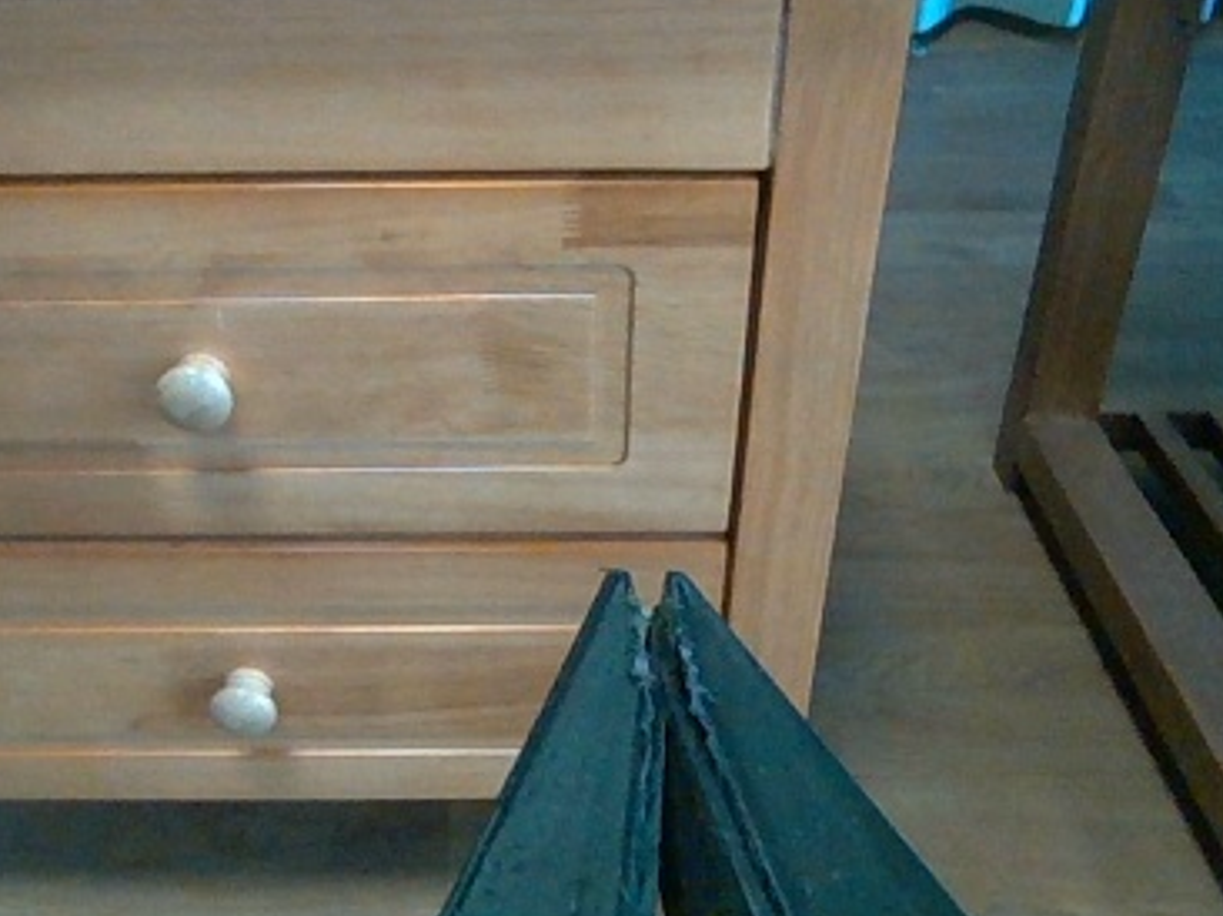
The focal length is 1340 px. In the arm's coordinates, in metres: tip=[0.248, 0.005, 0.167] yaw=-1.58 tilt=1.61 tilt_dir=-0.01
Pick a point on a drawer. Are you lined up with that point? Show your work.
Drawer: pixel (188, 356)
Where the gripper would land, going straight down: below the picture
Offset right in the picture ≈ -0.122 m
Offset up in the picture ≈ 0.308 m
Picture right, in the arm's axes = (cos(yaw), sin(yaw)) = (cos(-1.58), sin(-1.58)) = (-0.009, -1.000)
Picture up, in the arm's axes = (-sin(yaw), cos(yaw)) = (1.000, -0.009)
Move = offset right × picture right + offset up × picture up = -0.122 × (-0.009, -1.000) + 0.308 × (1.000, -0.009) = (0.309, 0.119) m
New position = tip + move = (0.248, 0.005) + (0.309, 0.119) = (0.557, 0.124) m
Distance to move = √(0.309² + 0.119²) = 0.331 m
Lined up (within 0.02 m)? 0.331 ≥ 0.02, so no
